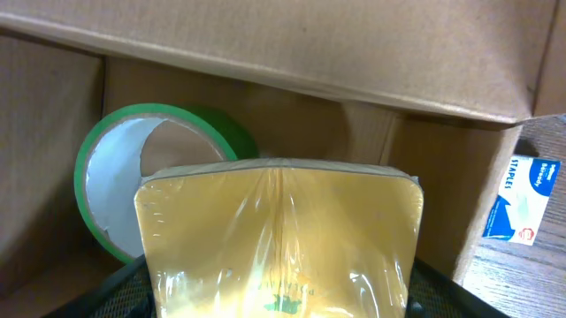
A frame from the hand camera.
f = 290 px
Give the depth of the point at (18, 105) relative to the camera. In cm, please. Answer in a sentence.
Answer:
Seen from the camera, the point at (18, 105) lies at a depth of 13.1 centimetres.
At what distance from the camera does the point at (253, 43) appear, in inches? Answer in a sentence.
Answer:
The z-distance from the camera to the point at (253, 43) is 3.1 inches.
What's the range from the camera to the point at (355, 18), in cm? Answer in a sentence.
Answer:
Relative to the camera, the point at (355, 18) sits at a depth of 7.6 centimetres.
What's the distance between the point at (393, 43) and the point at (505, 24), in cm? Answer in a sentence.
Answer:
The point at (505, 24) lies at a distance from the point at (393, 43) of about 2.8 centimetres.
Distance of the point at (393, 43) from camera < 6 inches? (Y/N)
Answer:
Y.
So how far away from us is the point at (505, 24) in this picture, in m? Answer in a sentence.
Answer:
The point at (505, 24) is at a depth of 0.073 metres.
